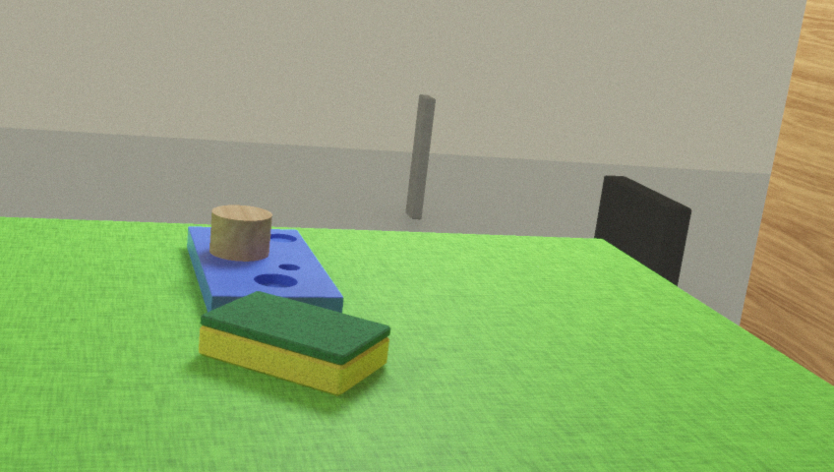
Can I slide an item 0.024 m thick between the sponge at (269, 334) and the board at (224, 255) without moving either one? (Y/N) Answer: N
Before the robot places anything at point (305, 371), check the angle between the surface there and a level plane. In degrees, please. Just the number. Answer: 90
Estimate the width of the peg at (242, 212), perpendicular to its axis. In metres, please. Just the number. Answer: 0.041
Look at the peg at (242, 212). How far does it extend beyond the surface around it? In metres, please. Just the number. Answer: 0.029
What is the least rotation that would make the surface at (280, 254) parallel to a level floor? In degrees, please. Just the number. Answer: 0
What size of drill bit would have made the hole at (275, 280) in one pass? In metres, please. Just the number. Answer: 0.029
